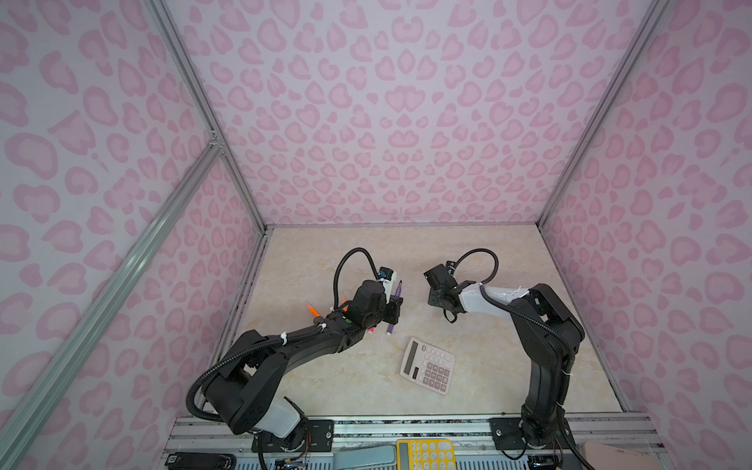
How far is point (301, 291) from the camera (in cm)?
103.9
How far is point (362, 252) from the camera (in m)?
0.716
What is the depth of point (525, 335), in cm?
53.7
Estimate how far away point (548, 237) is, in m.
1.242
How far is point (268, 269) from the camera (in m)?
1.102
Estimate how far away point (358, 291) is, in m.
0.673
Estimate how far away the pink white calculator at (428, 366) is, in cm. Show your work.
Physical size ~ 11.4 cm
Opposite edges: (421, 384), (436, 347)
Apparent size = sqrt((436 - 421)**2 + (384 - 347)**2) = 40 px
Focal length ~ 290 px
Depth = focal length * physical size / apparent size = 290 * 11.4 / 40 = 82.7 cm
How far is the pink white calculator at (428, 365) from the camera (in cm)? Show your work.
Physical size ~ 14.8 cm
Opposite edges: (404, 355), (452, 375)
Apparent size = sqrt((452 - 404)**2 + (375 - 355)**2) = 52 px
Depth = focal length * physical size / apparent size = 290 * 14.8 / 52 = 82.5 cm
